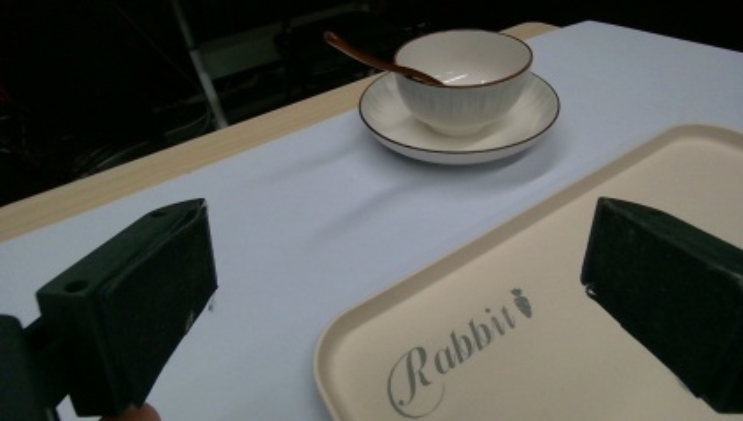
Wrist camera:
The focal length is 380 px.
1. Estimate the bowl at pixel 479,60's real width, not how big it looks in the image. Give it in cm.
10.3 cm
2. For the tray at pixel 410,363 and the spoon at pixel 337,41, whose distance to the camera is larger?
the spoon
